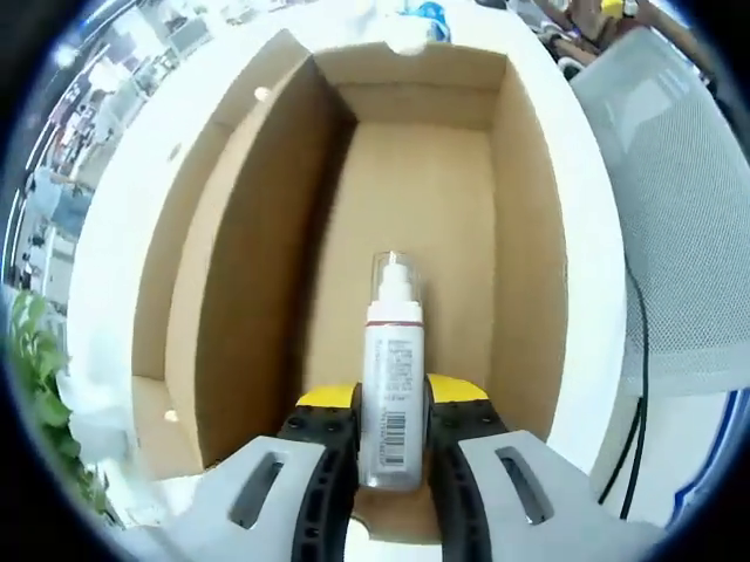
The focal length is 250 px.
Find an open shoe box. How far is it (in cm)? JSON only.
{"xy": [522, 234], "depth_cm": 12.7}
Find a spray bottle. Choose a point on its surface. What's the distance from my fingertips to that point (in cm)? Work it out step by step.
Where the fingertips would meet: pixel (380, 367), depth ≈ 12.4 cm
Spray bottle: pixel (391, 375), depth ≈ 10.3 cm
Ahead = object depth - fingertip depth = 10.3 - 12.4 = -2.1 cm
Right of the fingertips ≈ 0.5 cm
Down from the fingertips ≈ -0.5 cm
Distance = √(ahead² + right² + down²) = √((-2.1)² + 0.5² + (-0.5)²) = 2.2 cm
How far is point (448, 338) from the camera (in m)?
0.163
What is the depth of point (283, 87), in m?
0.120
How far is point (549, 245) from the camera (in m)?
0.096
